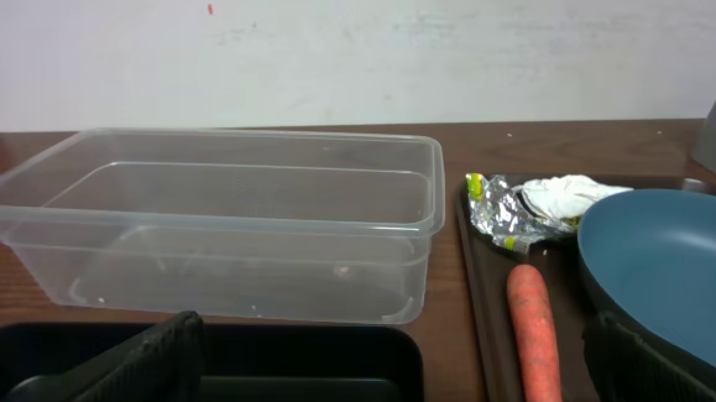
[request] Along the approach direction, how far is the carrot seen at (x=526, y=290) past the fingertips in metres?
[reply] Roughly 0.159 m
[request] Give the lateral move that would center the gripper on the carrot seen at (x=526, y=290). Use metres.
[reply] Right: 0.093 m
